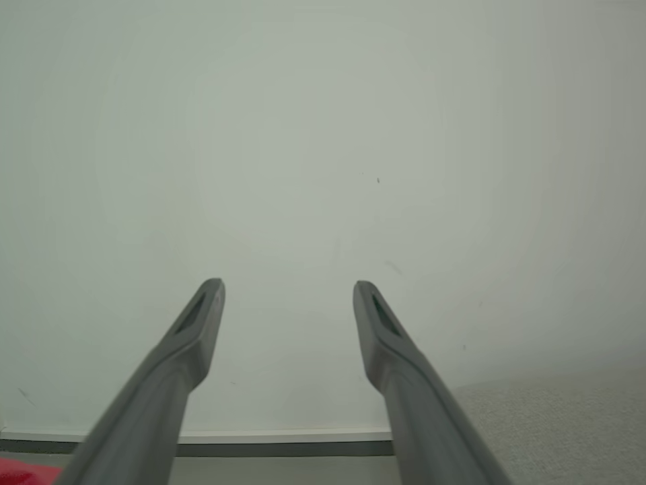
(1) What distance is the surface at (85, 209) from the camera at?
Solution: 61.7 centimeters
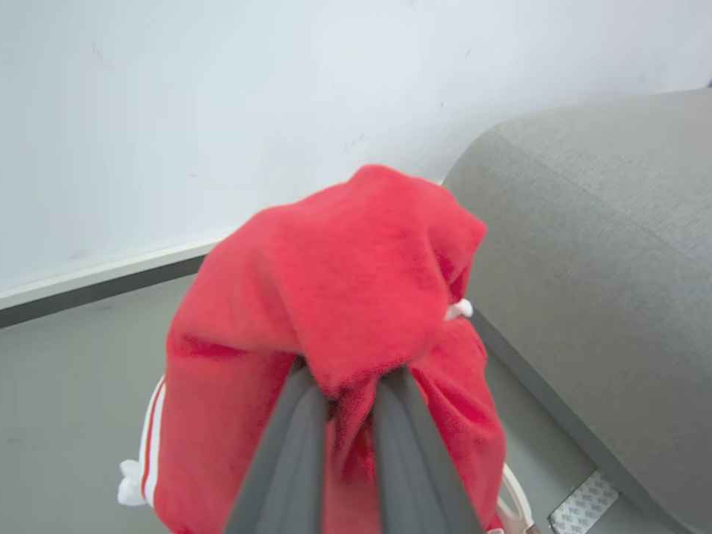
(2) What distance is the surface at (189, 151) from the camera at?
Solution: 53.8 centimeters
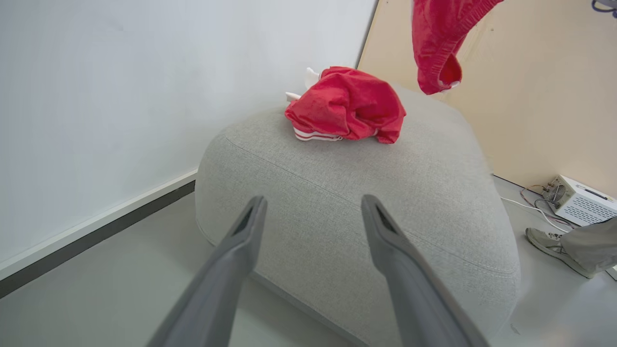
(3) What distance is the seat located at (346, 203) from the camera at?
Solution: 33.4 centimeters
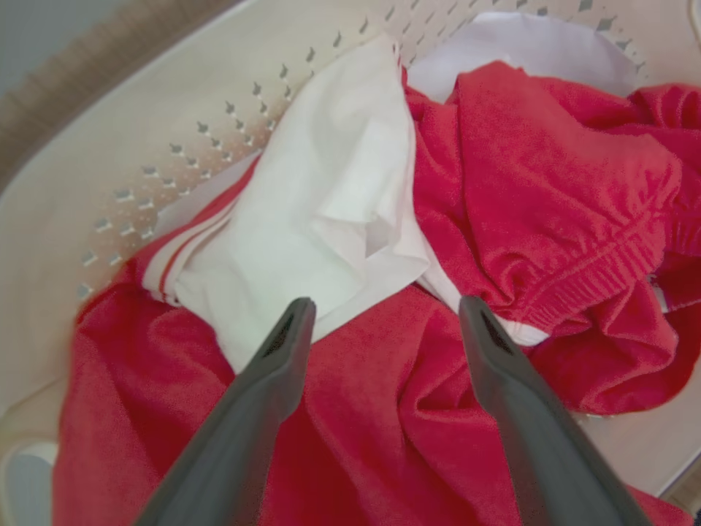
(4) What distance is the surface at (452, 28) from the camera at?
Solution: 17.3 centimeters
